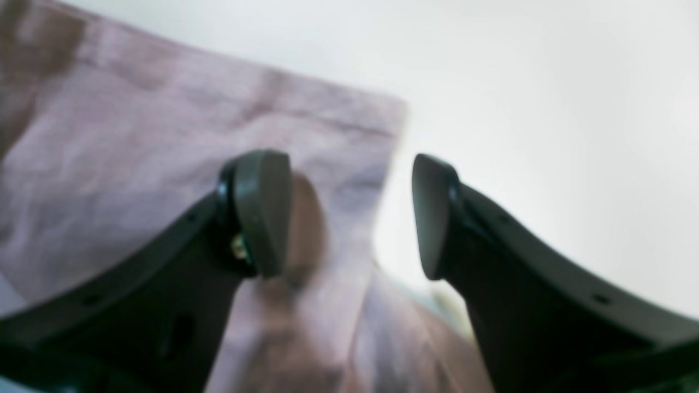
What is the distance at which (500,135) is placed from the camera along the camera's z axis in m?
0.122

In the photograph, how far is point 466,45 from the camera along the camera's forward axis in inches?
4.54

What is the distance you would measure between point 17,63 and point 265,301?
0.132 meters

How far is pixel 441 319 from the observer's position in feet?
0.453

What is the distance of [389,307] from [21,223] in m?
0.158

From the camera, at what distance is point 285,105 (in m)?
0.119

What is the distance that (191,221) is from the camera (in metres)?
0.077

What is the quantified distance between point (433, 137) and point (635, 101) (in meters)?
0.088

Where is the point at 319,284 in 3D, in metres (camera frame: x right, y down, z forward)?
(-0.013, 0.038, 0.131)

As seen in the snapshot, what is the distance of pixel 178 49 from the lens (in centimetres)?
11.2

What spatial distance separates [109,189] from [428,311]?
0.147m

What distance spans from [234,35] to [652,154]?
7.16 inches

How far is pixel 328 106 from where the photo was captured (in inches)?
4.68

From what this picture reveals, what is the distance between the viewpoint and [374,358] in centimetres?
13.4

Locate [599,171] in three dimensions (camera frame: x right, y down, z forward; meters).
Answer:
(0.109, -0.011, 0.130)

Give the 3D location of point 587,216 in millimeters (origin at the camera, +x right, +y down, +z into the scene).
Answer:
(107, 9, 134)

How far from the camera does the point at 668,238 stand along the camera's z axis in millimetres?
138

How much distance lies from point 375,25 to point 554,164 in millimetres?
94
